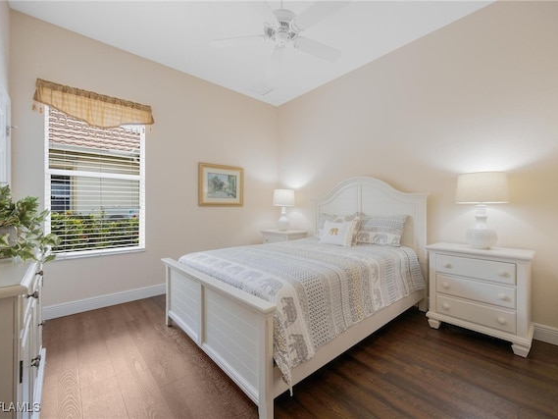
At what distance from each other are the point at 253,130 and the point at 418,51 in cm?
248

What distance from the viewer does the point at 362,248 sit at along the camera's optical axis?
8.38ft

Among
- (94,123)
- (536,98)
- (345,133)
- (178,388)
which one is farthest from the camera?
(345,133)

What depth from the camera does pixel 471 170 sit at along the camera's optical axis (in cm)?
243

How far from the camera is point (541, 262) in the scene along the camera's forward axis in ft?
6.76

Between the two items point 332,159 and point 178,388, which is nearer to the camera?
point 178,388

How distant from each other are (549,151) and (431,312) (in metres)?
1.63

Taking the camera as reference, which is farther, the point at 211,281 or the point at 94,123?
the point at 94,123

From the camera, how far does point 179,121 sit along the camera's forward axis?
3442 mm

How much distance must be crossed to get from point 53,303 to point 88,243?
63 centimetres

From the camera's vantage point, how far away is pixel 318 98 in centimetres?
388

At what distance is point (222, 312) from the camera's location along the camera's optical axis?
167 cm

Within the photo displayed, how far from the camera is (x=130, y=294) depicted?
3.06 m

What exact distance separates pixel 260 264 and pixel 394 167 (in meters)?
2.08

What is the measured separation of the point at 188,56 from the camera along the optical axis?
311 cm

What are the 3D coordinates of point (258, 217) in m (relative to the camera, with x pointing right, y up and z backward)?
(-0.34, -0.13, -4.34)

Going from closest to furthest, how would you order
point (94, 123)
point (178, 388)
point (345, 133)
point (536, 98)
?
point (178, 388)
point (536, 98)
point (94, 123)
point (345, 133)

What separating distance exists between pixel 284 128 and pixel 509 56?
2.96m

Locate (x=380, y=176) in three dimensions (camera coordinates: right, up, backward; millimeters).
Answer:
(1243, 409, -3146)

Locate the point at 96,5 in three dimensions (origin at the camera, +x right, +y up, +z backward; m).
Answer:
(-1.62, 1.82, -2.36)

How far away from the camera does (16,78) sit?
2.43 m

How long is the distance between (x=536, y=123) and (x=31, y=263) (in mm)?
3462
